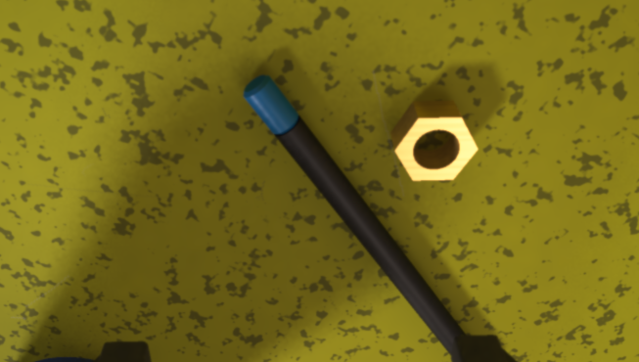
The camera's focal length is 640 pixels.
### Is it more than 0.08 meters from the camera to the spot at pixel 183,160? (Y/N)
Y

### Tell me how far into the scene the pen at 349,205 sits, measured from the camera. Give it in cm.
Around 18.4 centimeters

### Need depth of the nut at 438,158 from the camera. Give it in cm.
Around 18.1 centimeters

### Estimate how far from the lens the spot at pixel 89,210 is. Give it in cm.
Around 19.3 centimeters

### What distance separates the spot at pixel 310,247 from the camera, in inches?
Around 8.0 inches

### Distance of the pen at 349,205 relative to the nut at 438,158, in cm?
Around 2.8 centimeters

